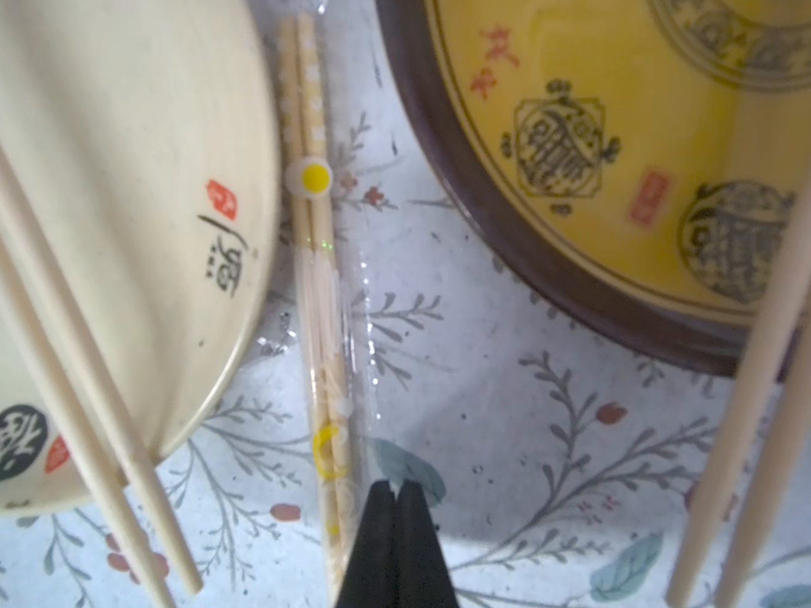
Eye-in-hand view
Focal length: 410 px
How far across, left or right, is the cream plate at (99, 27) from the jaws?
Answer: Left 6.5 cm.
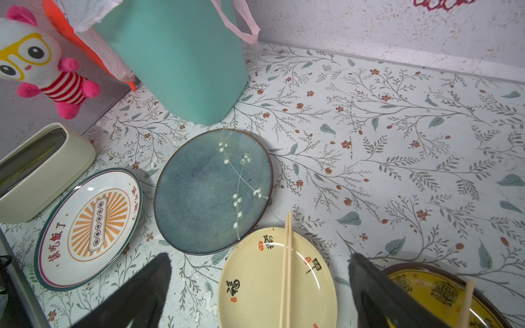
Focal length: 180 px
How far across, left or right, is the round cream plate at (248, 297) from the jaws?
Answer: Left 1.7 cm.
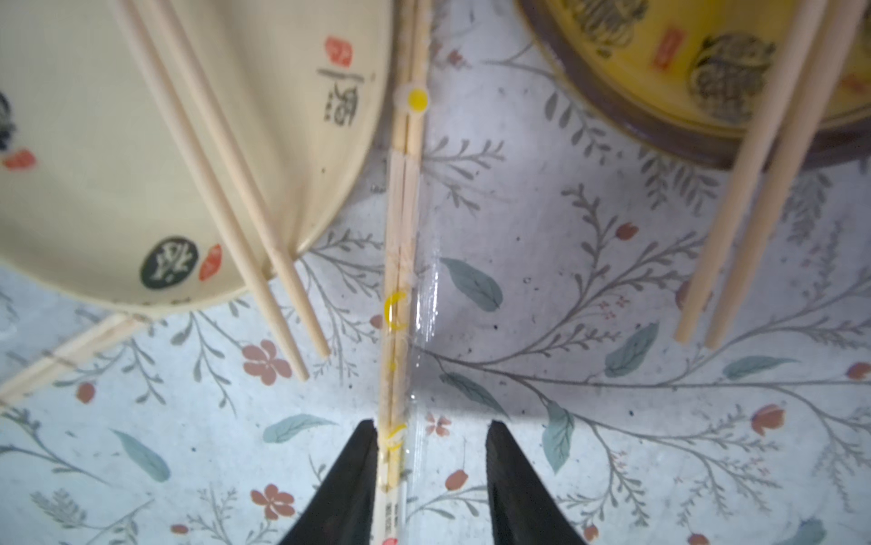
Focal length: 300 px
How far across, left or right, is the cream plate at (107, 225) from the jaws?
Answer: Left 10.7 cm.
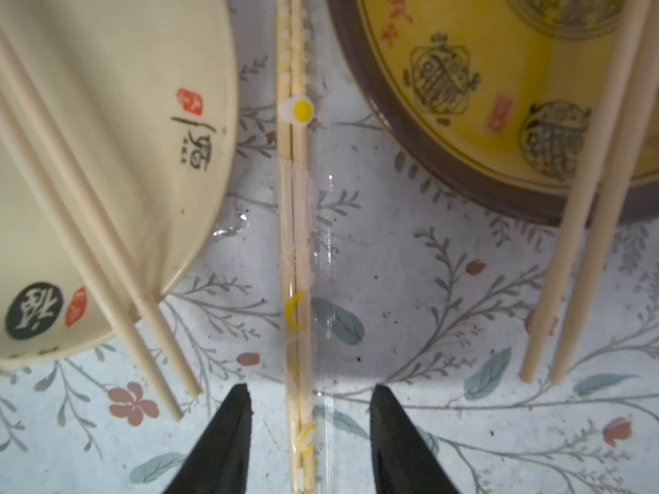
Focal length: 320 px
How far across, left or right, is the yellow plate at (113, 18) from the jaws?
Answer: Left 5.8 cm.
